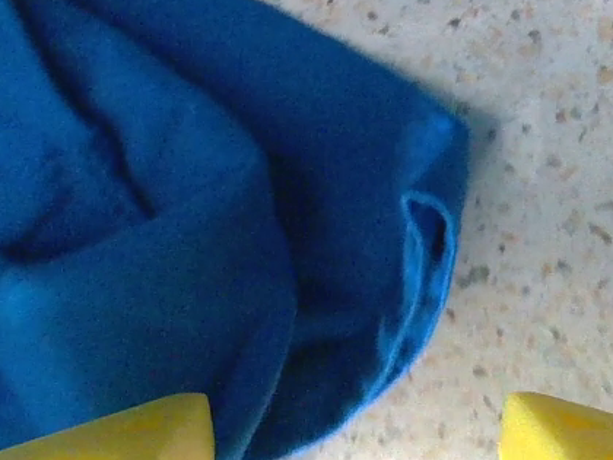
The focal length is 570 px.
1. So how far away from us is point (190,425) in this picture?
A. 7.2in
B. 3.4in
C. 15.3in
B.
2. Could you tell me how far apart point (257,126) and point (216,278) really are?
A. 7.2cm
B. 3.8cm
B.
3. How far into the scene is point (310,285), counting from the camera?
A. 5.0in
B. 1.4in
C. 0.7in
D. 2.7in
A.
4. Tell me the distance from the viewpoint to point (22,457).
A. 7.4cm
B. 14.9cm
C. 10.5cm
A.
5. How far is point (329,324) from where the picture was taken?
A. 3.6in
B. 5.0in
B.
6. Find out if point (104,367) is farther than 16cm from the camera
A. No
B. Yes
A.
